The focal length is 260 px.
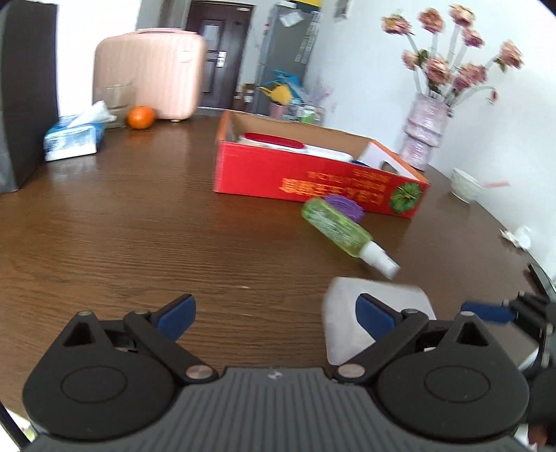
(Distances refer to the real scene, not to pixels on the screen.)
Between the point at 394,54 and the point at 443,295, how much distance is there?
4.850 ft

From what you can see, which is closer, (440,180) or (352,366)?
(352,366)

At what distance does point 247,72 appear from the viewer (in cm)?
405.4

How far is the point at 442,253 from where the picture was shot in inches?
13.13

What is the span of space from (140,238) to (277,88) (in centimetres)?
281.0

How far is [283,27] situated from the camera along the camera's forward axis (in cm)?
235.1

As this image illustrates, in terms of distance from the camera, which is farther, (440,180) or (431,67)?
(440,180)

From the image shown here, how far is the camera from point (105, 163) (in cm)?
35.0

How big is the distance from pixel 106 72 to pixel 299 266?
64.8cm

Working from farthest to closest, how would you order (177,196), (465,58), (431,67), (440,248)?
(465,58) → (431,67) → (440,248) → (177,196)

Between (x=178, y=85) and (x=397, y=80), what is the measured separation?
3.889 feet

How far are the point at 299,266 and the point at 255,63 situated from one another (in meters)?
4.832

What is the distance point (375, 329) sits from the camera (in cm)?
11.0

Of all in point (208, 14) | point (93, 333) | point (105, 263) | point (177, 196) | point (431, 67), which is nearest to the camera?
point (93, 333)

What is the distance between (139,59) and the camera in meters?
0.456

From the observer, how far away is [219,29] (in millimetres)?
3474

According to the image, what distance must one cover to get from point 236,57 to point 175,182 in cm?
472.8

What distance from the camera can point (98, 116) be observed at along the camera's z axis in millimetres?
356

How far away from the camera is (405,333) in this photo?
0.075m

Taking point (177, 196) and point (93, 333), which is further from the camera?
point (177, 196)

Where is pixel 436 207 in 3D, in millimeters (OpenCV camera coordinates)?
(353, -55, 490)

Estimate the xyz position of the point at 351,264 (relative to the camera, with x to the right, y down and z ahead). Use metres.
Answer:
(0.081, 0.034, 0.271)

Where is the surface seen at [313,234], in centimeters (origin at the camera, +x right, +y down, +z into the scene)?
(4.4, 0.2, 30.2)
